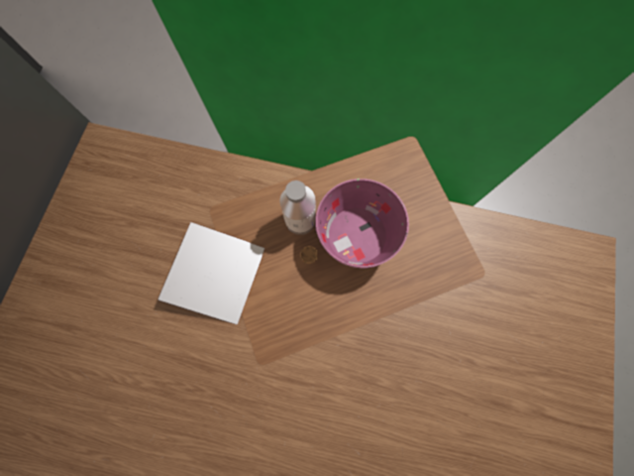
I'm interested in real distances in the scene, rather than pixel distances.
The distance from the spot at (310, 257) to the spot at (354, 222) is 102mm.
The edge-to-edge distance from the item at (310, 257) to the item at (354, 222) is 20mm.
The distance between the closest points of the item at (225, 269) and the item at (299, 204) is 56mm.
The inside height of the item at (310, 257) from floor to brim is 10mm.
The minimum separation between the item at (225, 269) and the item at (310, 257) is 67mm.
